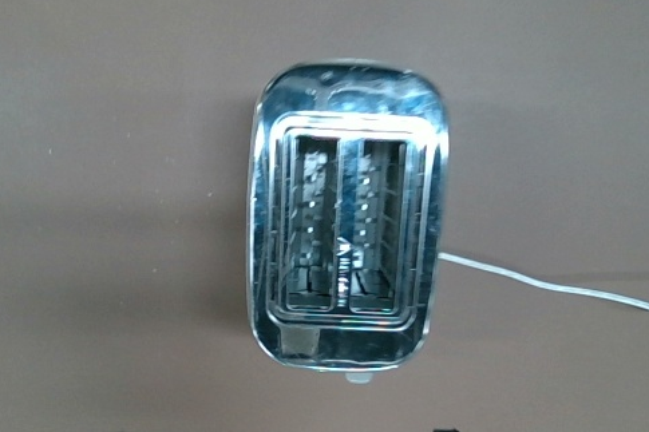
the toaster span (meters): 0.242
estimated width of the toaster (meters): 0.150
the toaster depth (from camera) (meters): 0.425
